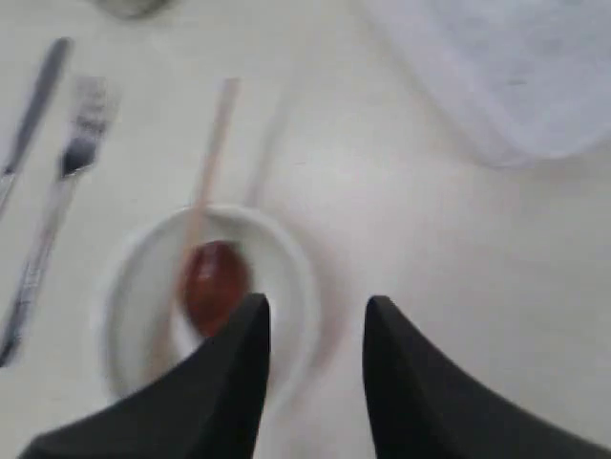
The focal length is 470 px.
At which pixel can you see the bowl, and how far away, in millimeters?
(286, 259), 300 millimeters

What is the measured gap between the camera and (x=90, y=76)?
336mm

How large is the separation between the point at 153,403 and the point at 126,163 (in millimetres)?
280

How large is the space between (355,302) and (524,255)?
0.337 feet

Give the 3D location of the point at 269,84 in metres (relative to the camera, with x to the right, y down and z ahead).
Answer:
(-0.023, -0.084, 0.312)

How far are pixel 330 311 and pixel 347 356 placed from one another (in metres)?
0.029

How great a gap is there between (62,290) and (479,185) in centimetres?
28.3

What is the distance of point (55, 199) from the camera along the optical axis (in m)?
0.332

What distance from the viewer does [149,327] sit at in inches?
12.23

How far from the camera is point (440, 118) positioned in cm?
29.0

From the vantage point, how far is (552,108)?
278mm

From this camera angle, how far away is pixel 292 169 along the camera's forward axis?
0.304 m

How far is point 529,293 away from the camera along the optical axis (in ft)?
0.905

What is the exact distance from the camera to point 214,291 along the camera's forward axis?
0.290 metres

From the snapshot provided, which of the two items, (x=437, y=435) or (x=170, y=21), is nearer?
(x=437, y=435)

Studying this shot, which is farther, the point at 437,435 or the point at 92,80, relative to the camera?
the point at 92,80

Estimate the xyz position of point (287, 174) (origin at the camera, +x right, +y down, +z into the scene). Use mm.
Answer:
(-11, -24, 305)

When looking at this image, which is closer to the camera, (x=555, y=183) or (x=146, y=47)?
(x=555, y=183)
